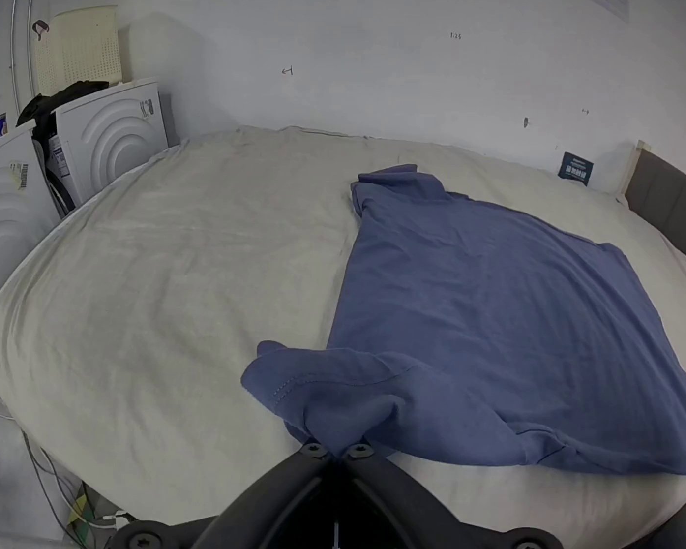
Operator: Which one is deeper in the image, the surface at column 552, row 288 or the surface at column 262, row 206?
Robot: That's the surface at column 262, row 206.
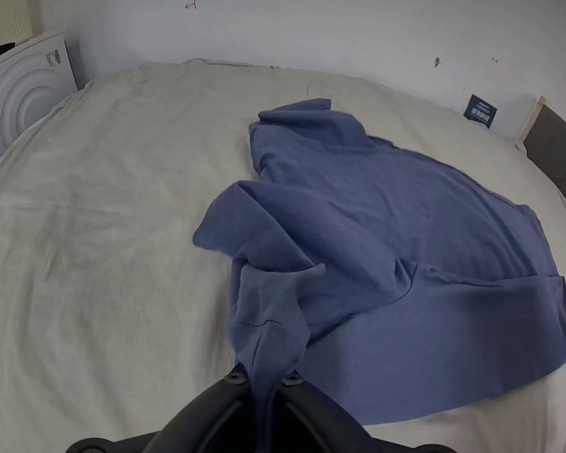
Operator: Which one is deeper in the image, the surface at column 99, row 84 or the surface at column 71, row 269?
Robot: That's the surface at column 99, row 84.
